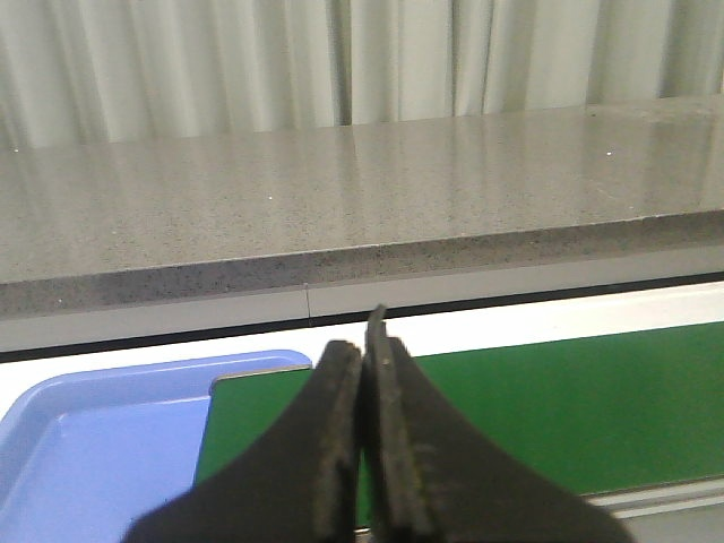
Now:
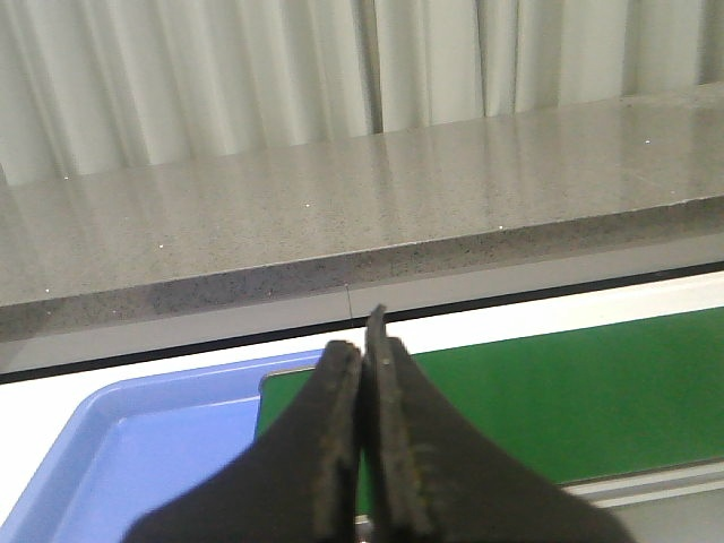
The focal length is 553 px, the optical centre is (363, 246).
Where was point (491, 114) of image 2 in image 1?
[459, 114]
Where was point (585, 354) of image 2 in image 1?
[537, 370]
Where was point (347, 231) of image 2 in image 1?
[309, 228]
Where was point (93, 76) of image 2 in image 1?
[50, 45]
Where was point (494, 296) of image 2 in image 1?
[453, 301]
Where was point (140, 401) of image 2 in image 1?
[84, 396]
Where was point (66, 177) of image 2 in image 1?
[16, 149]
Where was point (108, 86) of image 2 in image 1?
[65, 56]
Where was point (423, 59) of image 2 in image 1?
[395, 53]
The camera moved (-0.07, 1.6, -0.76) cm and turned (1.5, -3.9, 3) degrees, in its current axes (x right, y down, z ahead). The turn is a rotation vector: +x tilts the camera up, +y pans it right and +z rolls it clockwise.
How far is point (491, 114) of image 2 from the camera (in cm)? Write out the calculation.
Same point in image 1: (459, 114)
Lens distortion: small
With the camera's turn undone = (459, 114) rotated by (-1.5, 3.9, -3) degrees = (491, 122)
Shift in y = 122 − 114 = 8 px, too small to triangulate
Depth by eye ≈ 121.2 cm
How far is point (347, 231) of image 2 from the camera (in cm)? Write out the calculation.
Same point in image 1: (309, 228)
Lens distortion: small
With the camera's turn undone = (309, 228) rotated by (-1.5, 3.9, -3) degrees = (346, 244)
Shift in y = 244 − 231 = 13 px
Pixels from centre = 244 − 246 = -2 px
Depth = (focal length × move down − pixels from centre × move ahead) / shift = (553 × 1.6 − (-2) × (-0.76)) / 13 = (884.8 − 1.52) / 13 = 883.28 / 13 = 67.9 cm
